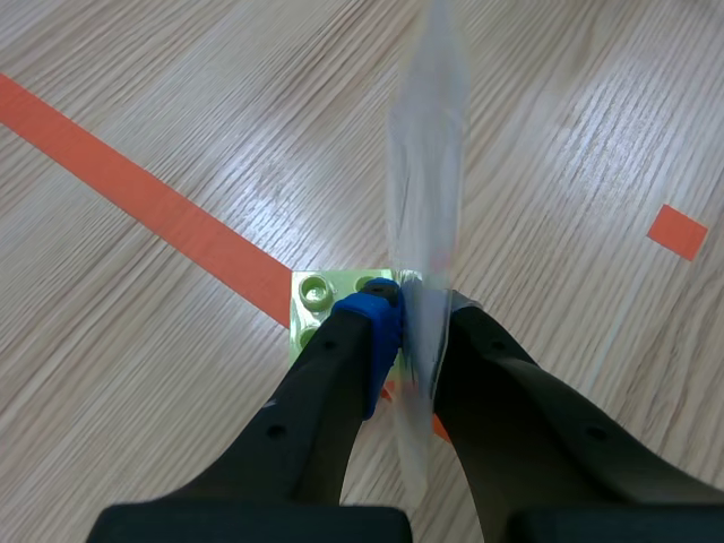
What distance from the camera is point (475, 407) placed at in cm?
9.7

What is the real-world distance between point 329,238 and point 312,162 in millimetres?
39

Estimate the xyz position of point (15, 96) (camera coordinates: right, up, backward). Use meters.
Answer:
(-0.176, 0.092, -0.221)

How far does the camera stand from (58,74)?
0.225m

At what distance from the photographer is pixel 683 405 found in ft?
0.525

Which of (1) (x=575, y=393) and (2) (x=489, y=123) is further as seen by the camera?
(2) (x=489, y=123)

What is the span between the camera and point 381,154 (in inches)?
7.91

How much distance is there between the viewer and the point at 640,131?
0.200 m

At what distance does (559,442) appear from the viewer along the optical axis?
0.221 ft

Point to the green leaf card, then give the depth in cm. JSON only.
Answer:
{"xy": [428, 171], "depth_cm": 19.3}

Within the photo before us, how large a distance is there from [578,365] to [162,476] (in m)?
0.158

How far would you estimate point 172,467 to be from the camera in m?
0.160

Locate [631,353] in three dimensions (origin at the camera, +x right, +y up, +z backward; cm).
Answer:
(10.1, -2.8, -16.7)

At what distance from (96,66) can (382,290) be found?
206 millimetres

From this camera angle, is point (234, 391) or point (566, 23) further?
point (566, 23)

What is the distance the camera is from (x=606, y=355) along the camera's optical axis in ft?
0.548

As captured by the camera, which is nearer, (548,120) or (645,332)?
(645,332)

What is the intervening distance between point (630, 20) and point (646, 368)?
0.176 meters
